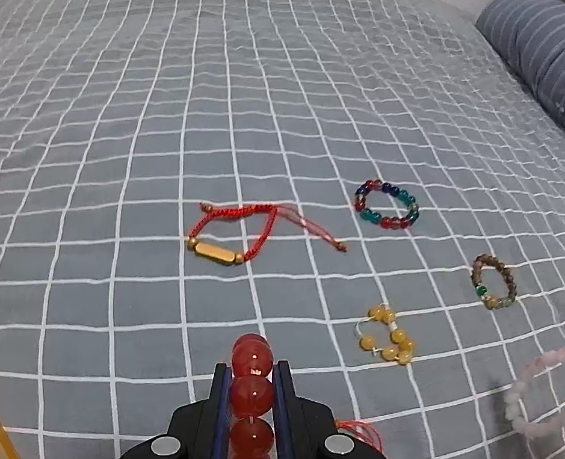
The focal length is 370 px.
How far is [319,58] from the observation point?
574 millimetres

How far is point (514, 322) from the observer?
278 millimetres

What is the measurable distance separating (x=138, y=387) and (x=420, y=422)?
0.186 meters

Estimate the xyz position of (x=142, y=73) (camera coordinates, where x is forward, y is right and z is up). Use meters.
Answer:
(0.465, -0.189, 0.228)

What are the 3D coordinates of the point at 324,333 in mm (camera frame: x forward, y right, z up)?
(243, 29, -70)

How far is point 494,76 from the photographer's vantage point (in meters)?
0.764

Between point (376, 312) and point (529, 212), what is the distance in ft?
1.000

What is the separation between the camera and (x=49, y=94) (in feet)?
1.345

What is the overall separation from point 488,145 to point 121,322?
0.549 metres

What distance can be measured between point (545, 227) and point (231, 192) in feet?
1.282

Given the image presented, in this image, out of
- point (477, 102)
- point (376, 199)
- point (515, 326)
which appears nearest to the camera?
point (515, 326)

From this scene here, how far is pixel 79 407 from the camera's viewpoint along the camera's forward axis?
0.178 metres

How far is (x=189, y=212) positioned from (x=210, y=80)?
10.04 inches

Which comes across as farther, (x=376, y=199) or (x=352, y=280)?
(x=376, y=199)

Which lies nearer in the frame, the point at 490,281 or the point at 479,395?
the point at 479,395

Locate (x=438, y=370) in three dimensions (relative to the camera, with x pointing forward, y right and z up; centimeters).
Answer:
(23.8, 11.6, -9.7)

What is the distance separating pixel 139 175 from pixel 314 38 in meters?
0.493

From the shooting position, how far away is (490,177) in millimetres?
435

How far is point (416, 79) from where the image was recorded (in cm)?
61.0

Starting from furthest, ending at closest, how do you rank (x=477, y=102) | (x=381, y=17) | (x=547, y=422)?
(x=381, y=17), (x=477, y=102), (x=547, y=422)

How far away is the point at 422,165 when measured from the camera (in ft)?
1.345

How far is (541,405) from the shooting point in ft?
0.758

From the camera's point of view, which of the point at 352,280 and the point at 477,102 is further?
the point at 477,102
